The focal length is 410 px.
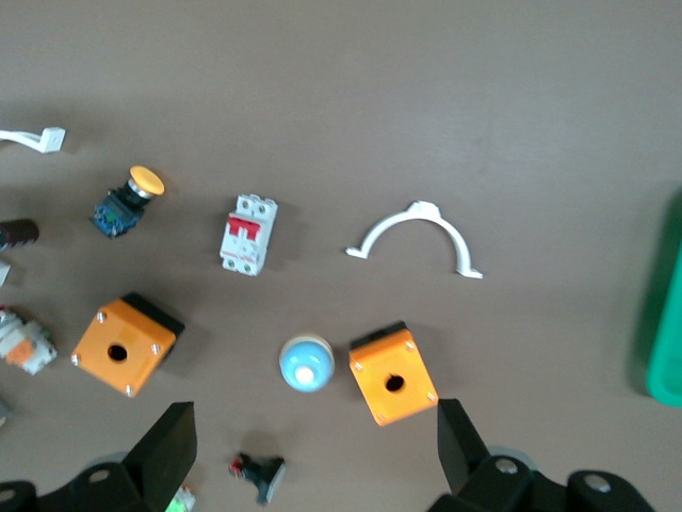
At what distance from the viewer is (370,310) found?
489 millimetres

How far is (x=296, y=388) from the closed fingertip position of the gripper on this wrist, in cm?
32.6

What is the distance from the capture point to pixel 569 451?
525 millimetres

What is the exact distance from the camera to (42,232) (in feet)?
1.559

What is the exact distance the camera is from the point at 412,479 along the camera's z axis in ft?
1.754

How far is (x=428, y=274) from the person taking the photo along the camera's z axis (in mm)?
480

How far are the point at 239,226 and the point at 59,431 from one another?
0.386m

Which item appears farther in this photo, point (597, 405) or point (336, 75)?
point (597, 405)

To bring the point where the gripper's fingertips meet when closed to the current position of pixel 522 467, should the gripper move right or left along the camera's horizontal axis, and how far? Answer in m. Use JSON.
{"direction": "right", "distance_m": 0.056}

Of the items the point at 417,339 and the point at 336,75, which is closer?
the point at 336,75

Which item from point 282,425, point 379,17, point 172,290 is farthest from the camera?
point 282,425

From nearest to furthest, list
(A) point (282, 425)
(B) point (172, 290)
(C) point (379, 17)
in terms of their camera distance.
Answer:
(C) point (379, 17), (B) point (172, 290), (A) point (282, 425)

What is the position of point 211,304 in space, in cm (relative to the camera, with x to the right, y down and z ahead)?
(-15.7, 5.6, 49.0)

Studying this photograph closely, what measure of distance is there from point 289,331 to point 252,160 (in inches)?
7.99

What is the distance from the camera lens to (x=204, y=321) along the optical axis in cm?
49.4

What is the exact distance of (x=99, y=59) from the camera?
438 mm

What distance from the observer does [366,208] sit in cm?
46.6

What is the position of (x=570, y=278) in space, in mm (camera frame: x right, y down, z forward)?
(266, 25, 480)

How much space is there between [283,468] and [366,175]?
1.245 ft

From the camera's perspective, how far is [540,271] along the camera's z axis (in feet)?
1.570

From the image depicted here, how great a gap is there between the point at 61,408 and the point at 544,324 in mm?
609

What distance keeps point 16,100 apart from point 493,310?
23.09 inches

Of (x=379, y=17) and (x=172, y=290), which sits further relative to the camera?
(x=172, y=290)

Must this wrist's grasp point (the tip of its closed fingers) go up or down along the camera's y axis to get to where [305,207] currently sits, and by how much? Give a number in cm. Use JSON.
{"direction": "up", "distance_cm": 11.6}

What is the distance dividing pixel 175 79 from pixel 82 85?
0.335 ft

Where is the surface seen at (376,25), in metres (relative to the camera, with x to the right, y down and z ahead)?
(0.035, -0.243, 0.428)

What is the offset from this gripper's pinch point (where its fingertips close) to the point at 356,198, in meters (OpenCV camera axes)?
(0.025, -0.126, 0.300)
